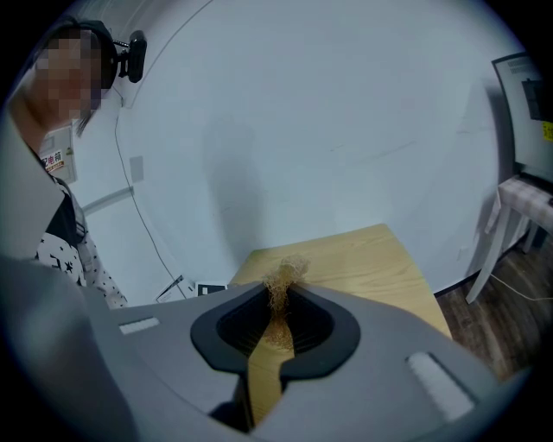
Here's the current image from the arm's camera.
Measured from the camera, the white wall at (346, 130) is 0.336m away.
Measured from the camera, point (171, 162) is 0.578m away.
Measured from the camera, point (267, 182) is 0.489m away.
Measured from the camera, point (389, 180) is 0.355m away.
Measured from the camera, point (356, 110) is 0.298m away.
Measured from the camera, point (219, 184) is 0.550m away.
